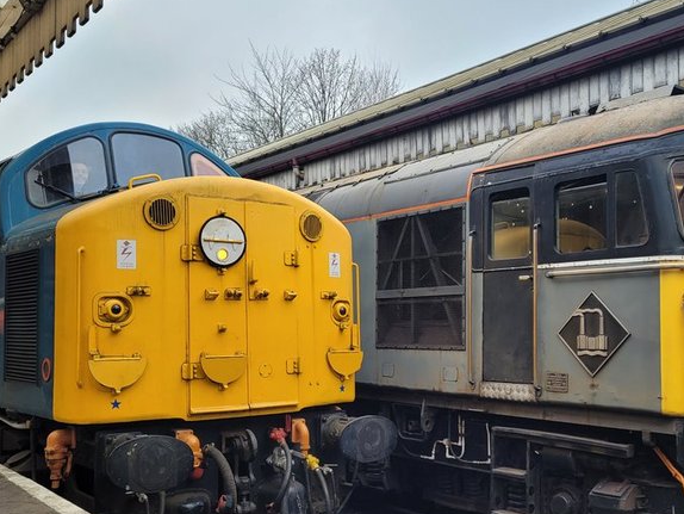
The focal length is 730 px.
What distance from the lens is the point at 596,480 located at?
18.0ft

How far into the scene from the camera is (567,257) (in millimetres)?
5667

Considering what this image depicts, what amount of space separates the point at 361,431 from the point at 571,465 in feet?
5.44

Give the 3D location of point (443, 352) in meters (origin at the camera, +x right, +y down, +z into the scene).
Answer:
(0.95, 0.89, 6.70)

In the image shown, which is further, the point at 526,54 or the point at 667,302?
the point at 526,54

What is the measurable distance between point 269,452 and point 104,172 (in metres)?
2.56

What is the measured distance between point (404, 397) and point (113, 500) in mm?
3209

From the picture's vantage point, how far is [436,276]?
273 inches

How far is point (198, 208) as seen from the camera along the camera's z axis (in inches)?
198

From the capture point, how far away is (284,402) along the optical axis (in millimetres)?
5224

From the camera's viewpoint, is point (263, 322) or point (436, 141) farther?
point (436, 141)

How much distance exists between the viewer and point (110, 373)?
14.8 feet

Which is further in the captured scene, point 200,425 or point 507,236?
point 507,236

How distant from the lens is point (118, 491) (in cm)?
484

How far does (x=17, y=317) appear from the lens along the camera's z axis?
530cm

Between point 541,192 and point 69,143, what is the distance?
3.81 m

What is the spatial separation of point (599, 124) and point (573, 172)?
47 centimetres

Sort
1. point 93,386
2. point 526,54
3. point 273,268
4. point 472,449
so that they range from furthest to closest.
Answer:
point 526,54, point 472,449, point 273,268, point 93,386

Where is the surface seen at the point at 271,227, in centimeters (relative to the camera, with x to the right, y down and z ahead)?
(-52, -21, 535)

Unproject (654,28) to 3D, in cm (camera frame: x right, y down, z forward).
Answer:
(336, -245, 787)

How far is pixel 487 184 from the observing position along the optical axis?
643cm

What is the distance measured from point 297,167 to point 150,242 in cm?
840

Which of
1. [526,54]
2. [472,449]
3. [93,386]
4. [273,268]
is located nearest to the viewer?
[93,386]
